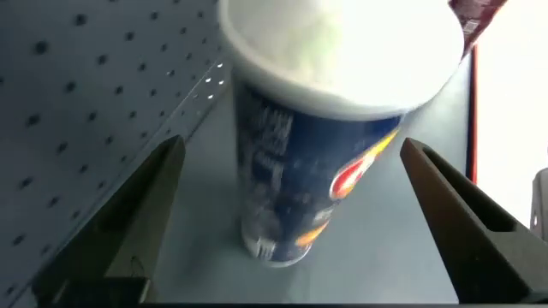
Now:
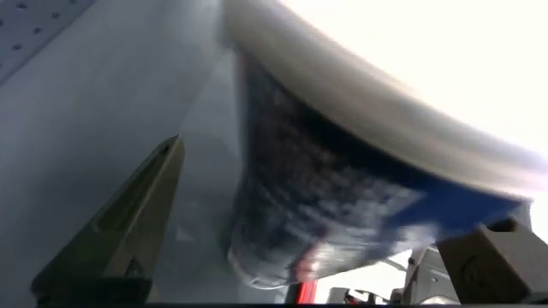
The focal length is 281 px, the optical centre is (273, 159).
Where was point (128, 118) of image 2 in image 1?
hidden
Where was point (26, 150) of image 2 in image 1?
[200, 225]
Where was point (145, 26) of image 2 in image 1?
hidden
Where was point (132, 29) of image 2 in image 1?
hidden
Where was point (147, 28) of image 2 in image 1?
hidden
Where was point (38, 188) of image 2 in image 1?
[216, 263]
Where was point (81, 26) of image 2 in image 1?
[224, 105]
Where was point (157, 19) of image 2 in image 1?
hidden
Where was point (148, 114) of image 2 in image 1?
hidden
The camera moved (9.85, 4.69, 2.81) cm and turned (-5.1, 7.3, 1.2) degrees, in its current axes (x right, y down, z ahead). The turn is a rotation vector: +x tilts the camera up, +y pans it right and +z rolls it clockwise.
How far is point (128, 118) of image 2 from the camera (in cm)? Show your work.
Same point in image 1: hidden, so can't triangulate
Estimated depth: about 24.8 cm
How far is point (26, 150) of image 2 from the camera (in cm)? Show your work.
Same point in image 1: (200, 225)
Lens distortion: small
With the camera's turn undone = (200, 225) rotated by (5.1, -7.3, -1.2) degrees = (163, 203)
Disparity in x = 163 - 26 = 137 px
Pixels from centre = 163 - 273 = -110 px
Depth = (focal length * move right - pixels from centre * move ahead) / disparity = (281 * 9.85 - (-110) * 2.81) / 137 = (2767.85 - (-309.1)) / 137 = 3076.95 / 137 = 22.5 cm
